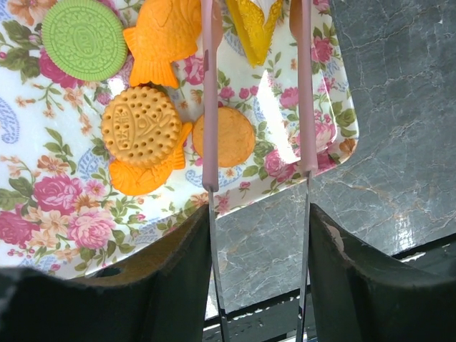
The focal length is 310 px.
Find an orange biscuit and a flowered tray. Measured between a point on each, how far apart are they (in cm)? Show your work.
Orange biscuit: at (141, 123), depth ~ 18.3 cm
Flowered tray: at (44, 218), depth ~ 21.4 cm
Offset in the image plane ~ 10.0 cm
Depth offset = 21.4 - 18.3 = 3.1 cm
Distance = sqrt(offset in the image plane**2 + depth offset**2) = sqrt(10.0**2 + 3.1**2) = 10.5 cm
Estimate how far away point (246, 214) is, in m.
0.25
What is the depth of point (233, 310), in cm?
27.9
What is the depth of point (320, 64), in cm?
21.4
